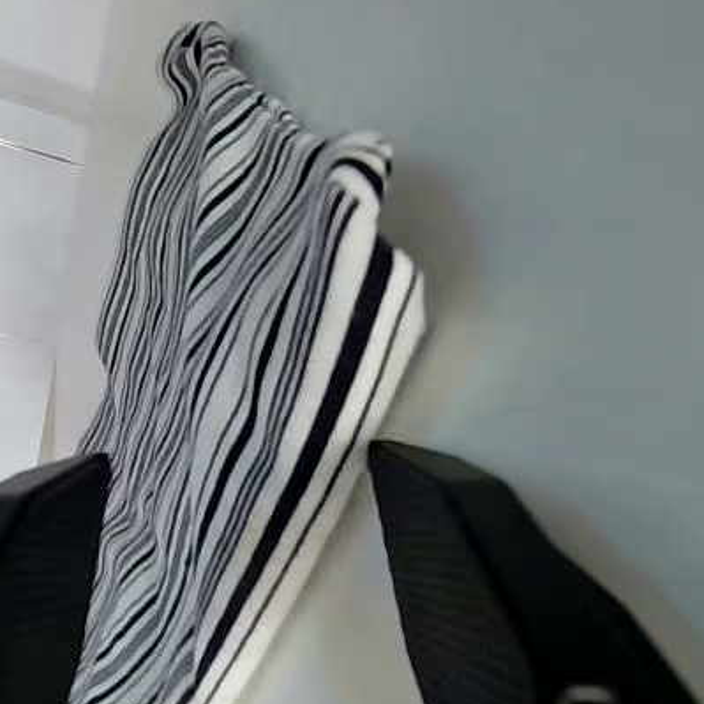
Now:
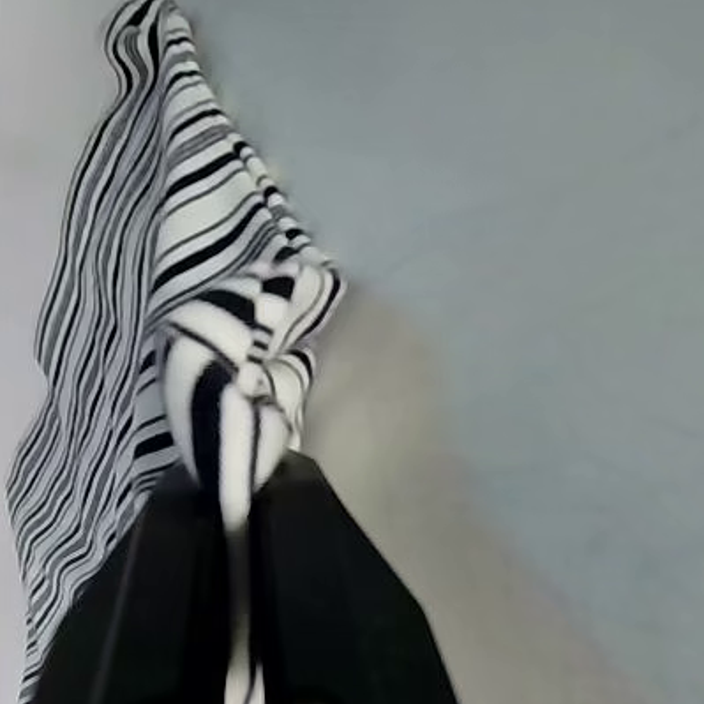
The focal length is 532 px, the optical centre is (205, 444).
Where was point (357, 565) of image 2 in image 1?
on the gripper
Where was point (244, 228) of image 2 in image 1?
moved
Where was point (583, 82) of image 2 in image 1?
out of view
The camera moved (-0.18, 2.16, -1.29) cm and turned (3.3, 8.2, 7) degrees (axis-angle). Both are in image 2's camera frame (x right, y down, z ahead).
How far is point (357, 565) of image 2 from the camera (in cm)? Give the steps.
Same point in image 1: it moves with the camera, so can't triangulate
Depth ≈ 6.4 cm
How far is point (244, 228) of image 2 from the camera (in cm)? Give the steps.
Same point in image 1: it moved, so can't triangulate
Depth ≈ 13.2 cm
